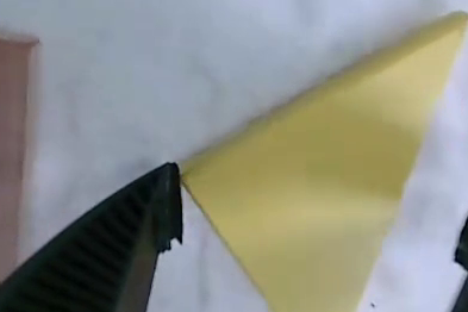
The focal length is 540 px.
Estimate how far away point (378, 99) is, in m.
0.121
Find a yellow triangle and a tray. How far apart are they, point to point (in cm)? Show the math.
Yellow triangle: at (330, 182), depth: about 12.7 cm
Tray: at (2, 147), depth: about 12.2 cm
Difference in the image plane: about 7.6 cm
Depth difference = 12.7 - 12.2 = 0.5 cm
Straight-line distance = sqrt(difference in the image plane^2 + depth difference^2) = sqrt(7.6^2 + 0.5^2) = 7.6 cm
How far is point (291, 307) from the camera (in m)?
0.136
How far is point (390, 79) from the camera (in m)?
0.119
